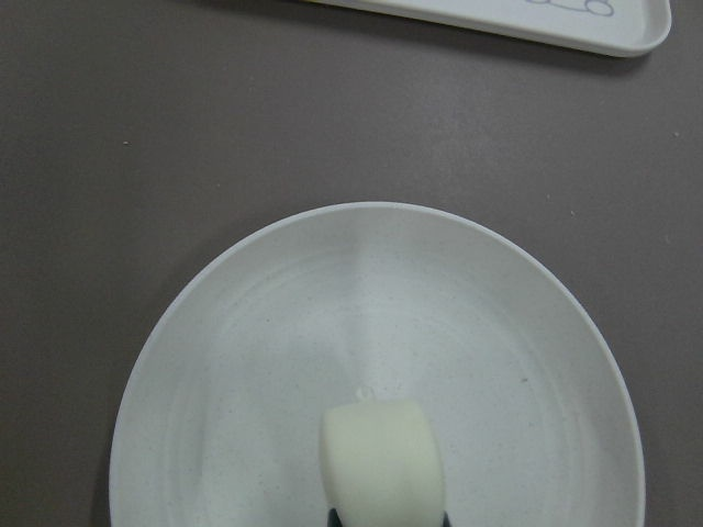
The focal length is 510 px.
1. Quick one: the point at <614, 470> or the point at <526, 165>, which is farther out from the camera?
The point at <526, 165>
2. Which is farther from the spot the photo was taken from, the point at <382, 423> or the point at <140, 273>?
The point at <140, 273>
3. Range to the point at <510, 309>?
Around 22.9 centimeters
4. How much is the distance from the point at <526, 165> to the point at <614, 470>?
Around 15.1 centimeters
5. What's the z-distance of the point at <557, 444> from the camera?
Around 21.6 centimeters
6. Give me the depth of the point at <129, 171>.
Around 23.9 centimeters
